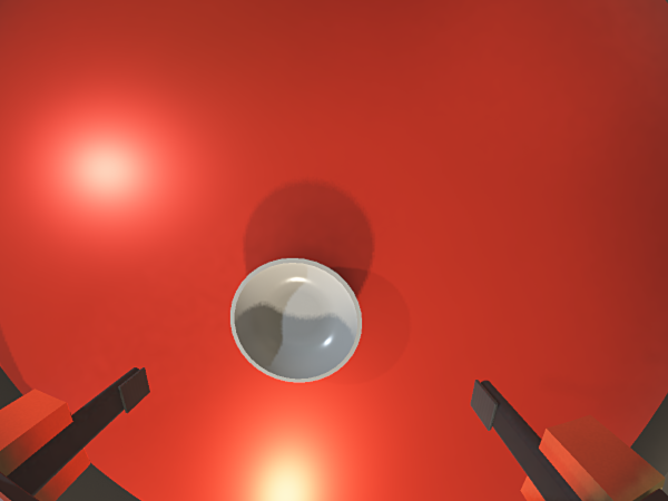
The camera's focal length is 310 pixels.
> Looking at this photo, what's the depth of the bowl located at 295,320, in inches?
Approximately 9.0 in
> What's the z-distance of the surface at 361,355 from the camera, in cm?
Approximately 23.7 cm
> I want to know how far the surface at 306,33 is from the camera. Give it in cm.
Approximately 20.7 cm
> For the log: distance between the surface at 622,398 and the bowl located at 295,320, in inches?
Approximately 16.7 in
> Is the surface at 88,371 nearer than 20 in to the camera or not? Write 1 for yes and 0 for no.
1
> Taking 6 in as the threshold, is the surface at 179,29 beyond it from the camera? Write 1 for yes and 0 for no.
1
